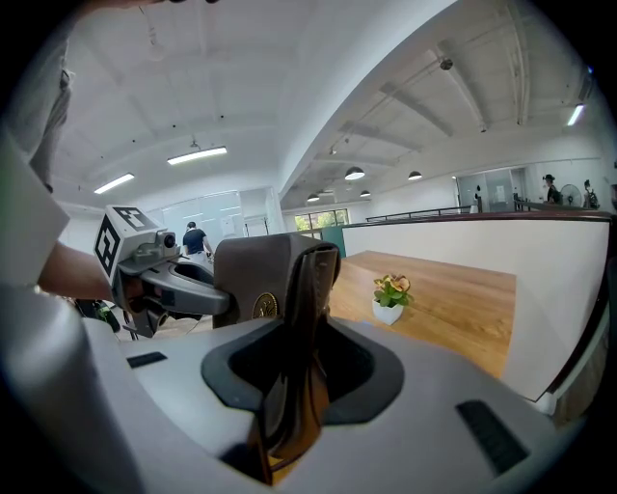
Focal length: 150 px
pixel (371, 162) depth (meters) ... 4.55
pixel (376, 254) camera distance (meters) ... 1.04
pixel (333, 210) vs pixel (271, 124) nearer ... pixel (271, 124)
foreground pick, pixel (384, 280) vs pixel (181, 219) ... pixel (384, 280)
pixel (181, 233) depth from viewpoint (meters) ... 3.17
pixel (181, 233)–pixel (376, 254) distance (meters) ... 4.50
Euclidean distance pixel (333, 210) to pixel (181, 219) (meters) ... 5.07
